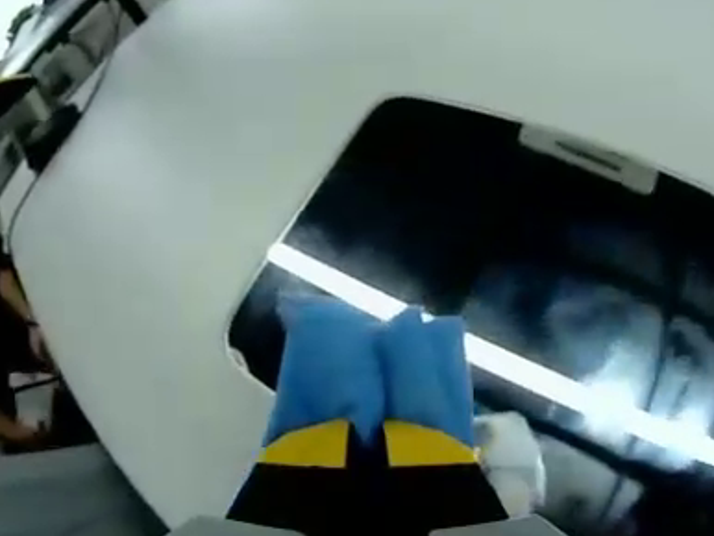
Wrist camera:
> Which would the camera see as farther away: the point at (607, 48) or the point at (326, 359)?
point at (607, 48)
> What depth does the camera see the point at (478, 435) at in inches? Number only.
4.5
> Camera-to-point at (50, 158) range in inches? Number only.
13.7
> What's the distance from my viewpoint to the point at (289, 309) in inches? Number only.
5.1
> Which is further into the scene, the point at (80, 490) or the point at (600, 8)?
point at (600, 8)
